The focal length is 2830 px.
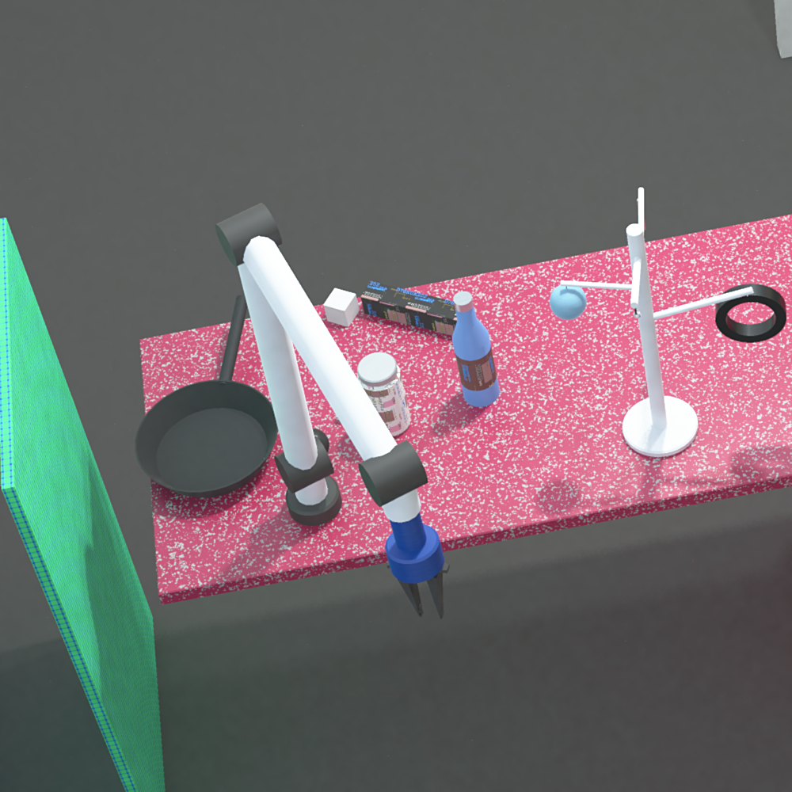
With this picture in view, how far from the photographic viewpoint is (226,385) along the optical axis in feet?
15.422

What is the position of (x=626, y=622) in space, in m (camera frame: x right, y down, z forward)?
(0.430, 0.422, 5.262)

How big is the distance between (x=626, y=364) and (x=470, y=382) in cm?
26.5

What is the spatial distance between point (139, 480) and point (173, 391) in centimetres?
100.1

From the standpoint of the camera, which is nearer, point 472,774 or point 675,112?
point 472,774

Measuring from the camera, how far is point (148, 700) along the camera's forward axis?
17.004ft

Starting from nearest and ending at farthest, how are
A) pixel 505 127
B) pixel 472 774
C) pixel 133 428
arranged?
1. pixel 472 774
2. pixel 133 428
3. pixel 505 127

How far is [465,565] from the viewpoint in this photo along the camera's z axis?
17.743 feet

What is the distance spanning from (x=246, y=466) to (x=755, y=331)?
0.866 m

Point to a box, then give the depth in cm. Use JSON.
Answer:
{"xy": [409, 307], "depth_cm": 474.6}

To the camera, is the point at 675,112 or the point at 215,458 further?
the point at 675,112

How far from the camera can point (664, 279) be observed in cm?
475.8

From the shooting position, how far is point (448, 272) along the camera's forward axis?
5.923 metres

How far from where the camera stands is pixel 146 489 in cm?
565.8

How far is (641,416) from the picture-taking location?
4.551 metres

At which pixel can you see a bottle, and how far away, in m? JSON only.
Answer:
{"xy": [474, 355], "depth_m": 4.541}

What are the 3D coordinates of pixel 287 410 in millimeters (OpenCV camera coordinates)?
(-166, 22, 4314)

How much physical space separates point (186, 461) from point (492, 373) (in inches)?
20.65

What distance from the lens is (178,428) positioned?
4.703 metres
